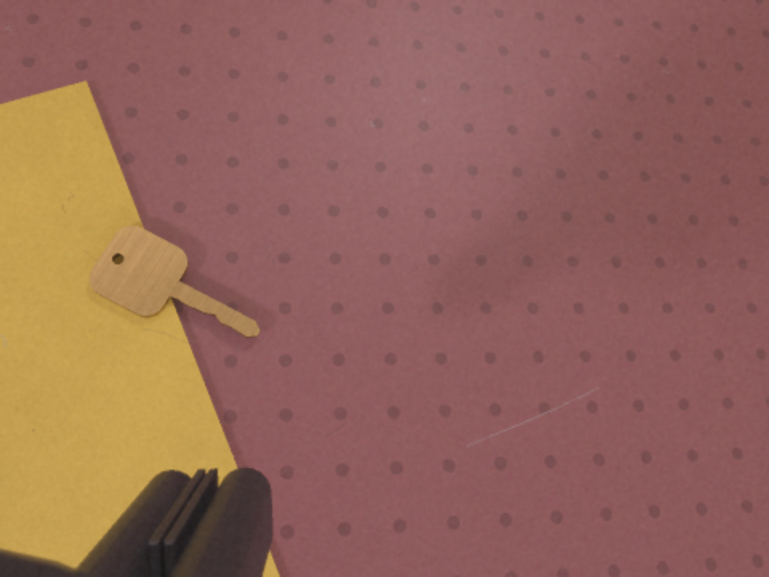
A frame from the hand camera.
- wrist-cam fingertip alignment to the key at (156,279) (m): left 0.037 / up 0.043
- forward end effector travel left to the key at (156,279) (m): 0.089
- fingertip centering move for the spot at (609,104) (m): right 0.139 / up 0.115
